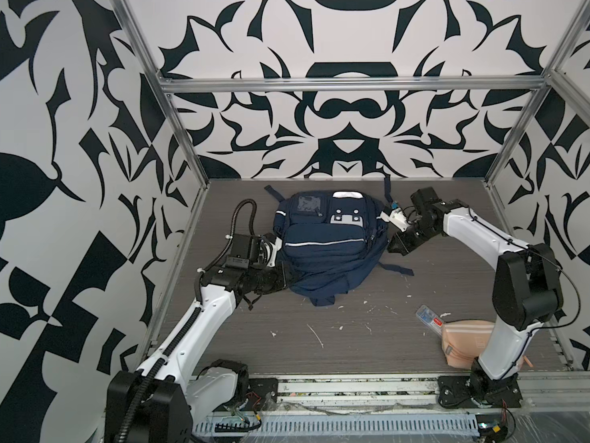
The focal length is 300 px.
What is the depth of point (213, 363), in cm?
66.3
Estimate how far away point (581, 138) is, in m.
0.840
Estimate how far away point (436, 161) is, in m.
1.228
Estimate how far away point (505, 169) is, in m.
1.205
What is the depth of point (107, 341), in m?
0.748
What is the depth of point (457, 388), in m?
0.758
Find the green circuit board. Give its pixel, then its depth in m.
(492, 429), 0.716 m
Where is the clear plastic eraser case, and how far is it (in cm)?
(422, 314), 87.5 cm
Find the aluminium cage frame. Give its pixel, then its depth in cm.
(546, 82), 93.5 cm
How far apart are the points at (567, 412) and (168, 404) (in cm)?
88.0
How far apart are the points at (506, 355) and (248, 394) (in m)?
0.590
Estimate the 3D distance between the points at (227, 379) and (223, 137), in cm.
82.9
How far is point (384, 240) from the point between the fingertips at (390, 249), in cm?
4.2
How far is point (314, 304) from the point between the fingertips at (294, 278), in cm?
9.0
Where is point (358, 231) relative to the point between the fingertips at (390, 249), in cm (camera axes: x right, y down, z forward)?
-9.3, -5.3, 3.1
